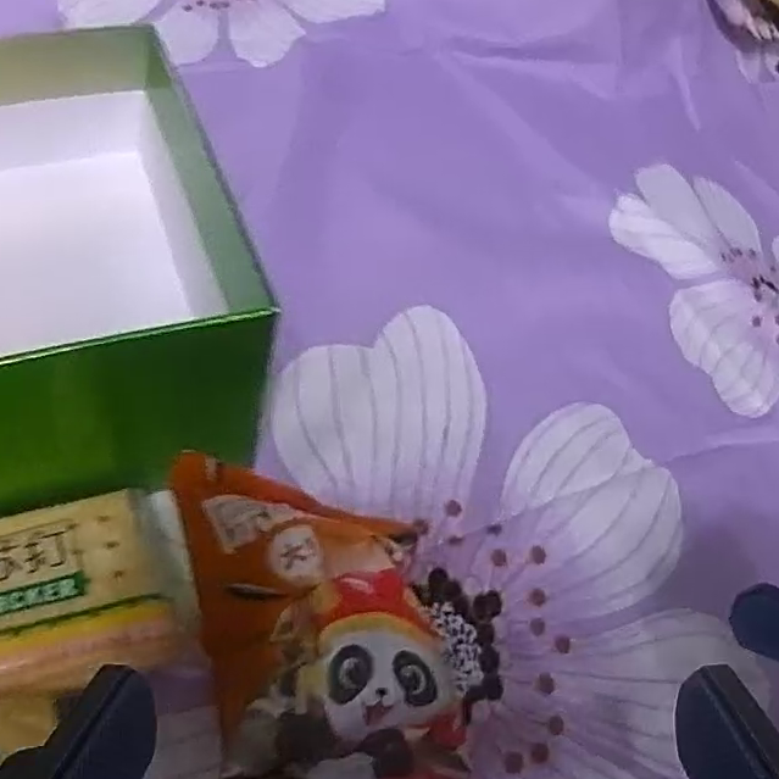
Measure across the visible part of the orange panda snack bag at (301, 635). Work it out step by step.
True size ≈ 5.1 cm
Edges: (206, 651), (429, 615)
Size in the image = √((429 - 206)² + (651 - 615)²) = 226 px
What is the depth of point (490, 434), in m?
0.255
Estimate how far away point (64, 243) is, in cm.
26.0
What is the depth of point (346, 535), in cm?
17.0
